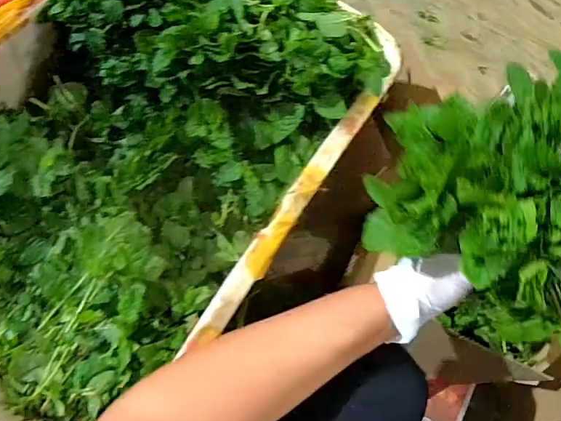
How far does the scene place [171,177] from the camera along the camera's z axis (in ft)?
1.832

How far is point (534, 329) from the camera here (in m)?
0.306

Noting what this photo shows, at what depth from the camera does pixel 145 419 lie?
0.773 ft

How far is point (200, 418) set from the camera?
0.244 m

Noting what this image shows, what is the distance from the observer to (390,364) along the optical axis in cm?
33.2

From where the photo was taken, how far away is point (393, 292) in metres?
0.296

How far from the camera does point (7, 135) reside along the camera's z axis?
423 millimetres

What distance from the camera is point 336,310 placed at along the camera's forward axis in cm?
29.1
